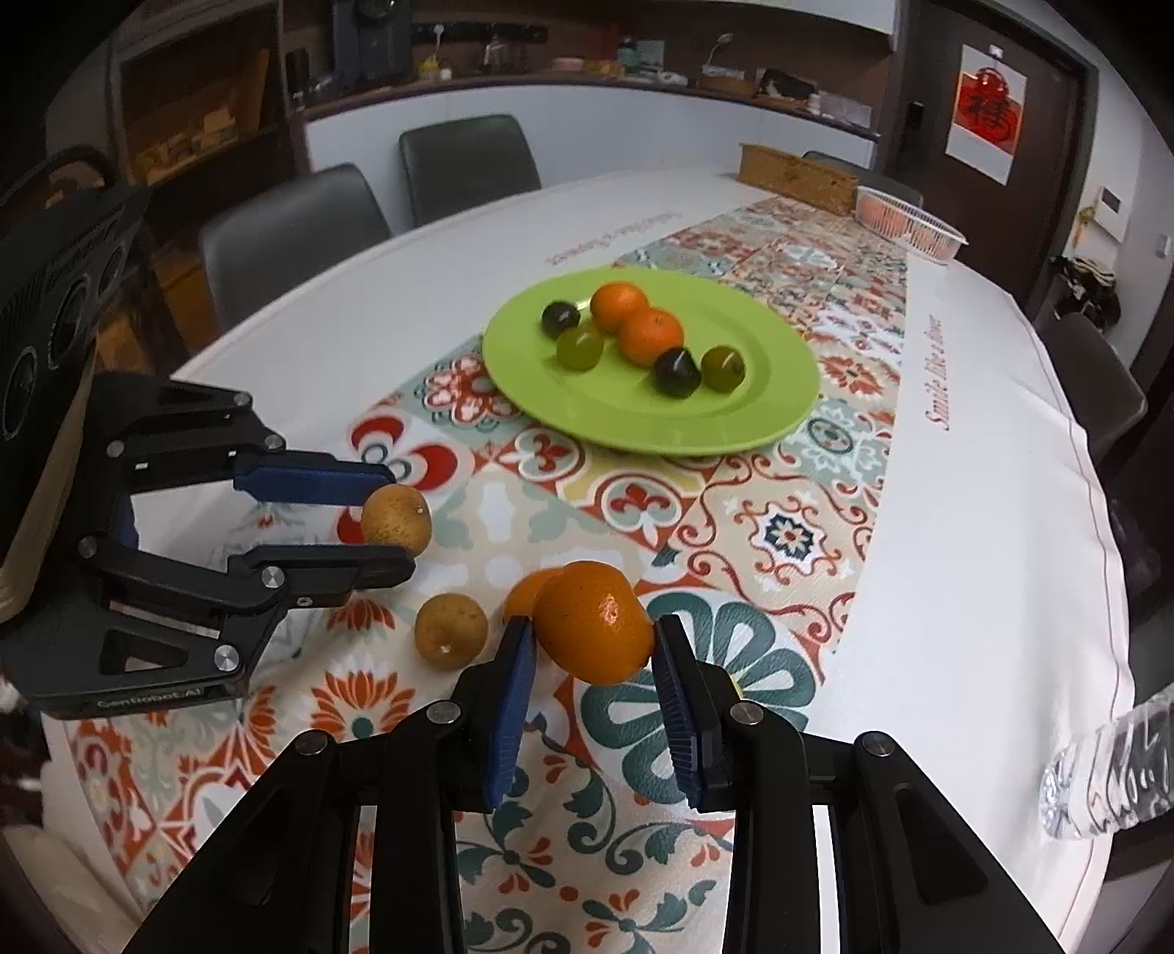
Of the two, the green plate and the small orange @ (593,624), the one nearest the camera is the small orange.
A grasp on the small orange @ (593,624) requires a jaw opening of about 2.6 centimeters.
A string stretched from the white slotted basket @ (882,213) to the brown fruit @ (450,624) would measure 95.8 centimeters.
